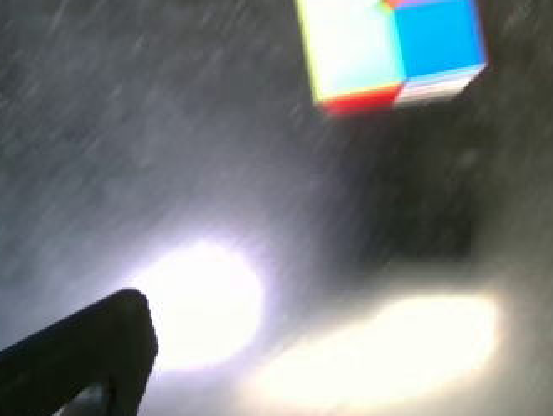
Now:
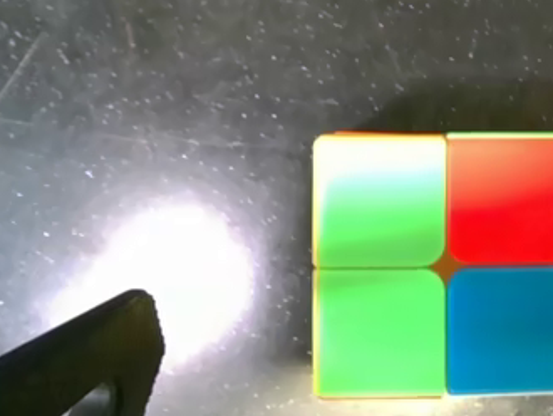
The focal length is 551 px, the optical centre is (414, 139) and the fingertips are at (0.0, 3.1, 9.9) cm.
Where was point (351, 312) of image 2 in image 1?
[332, 37]
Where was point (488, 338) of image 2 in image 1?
[424, 41]
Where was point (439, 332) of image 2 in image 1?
[392, 43]
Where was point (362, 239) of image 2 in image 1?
out of view
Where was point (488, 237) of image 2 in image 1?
out of view
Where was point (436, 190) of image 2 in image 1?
out of view
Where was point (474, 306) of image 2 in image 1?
[412, 24]
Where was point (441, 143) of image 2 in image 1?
out of view
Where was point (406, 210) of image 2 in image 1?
out of view
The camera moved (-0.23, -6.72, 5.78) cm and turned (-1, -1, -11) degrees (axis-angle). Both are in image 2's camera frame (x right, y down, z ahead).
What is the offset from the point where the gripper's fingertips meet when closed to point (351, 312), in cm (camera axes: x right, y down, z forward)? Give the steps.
In image 1: (332, 37)
Lens distortion: small
Corrected for the turn = (332, 37) rotated by (1, 1, 11) degrees = (363, 14)
Parallax in y = 14 - 312 = -298 px
Pixels from centre = 14 - 139 = -125 px
Depth = (focal length * move down - pixels from centre * move ahead) / parallax = (551 * (-6.72) - (-125) * 5.78) / (-298) = (-3702.72 - (-722.5)) / (-298) = -2980.22 / (-298) = 10.0 cm
Right of the camera = (x - centre x) * depth / focal length = (351 - 414) * 10.0 / 551 = -1.1 cm
Down from the camera = (y - centre y) * depth / focal length = (312 - 139) * 10.0 / 551 = 3.1 cm
From the fingertips = (right, down, depth) - fingertips = (-1.1, 3.1, 10.0) - (0.0, 3.1, 9.9) = (-1.1, 0.0, 0.1) cm
If I closed now, would that point be between the fingertips? yes
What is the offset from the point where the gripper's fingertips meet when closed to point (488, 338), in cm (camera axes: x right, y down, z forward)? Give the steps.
In image 1: (424, 41)
Lens distortion: small
Corrected for the turn = (424, 41) rotated by (1, 1, 11) degrees = (453, 36)
Parallax in y = 36 - 338 = -302 px
Pixels from centre = 36 - 139 = -103 px
Depth = (focal length * move down - pixels from centre * move ahead) / parallax = (551 * (-6.72) - (-103) * 5.78) / (-302) = (-3702.72 - (-595.34)) / (-302) = -3107.38 / (-302) = 10.3 cm
Right of the camera = (x - centre x) * depth / focal length = (488 - 414) * 10.3 / 551 = 1.4 cm
Down from the camera = (y - centre y) * depth / focal length = (338 - 139) * 10.3 / 551 = 3.7 cm
From the fingertips = (right, down, depth) - fingertips = (1.4, 3.7, 10.3) - (0.0, 3.1, 9.9) = (1.4, 0.6, 0.4) cm
If I closed now, would that point be between the fingertips? yes
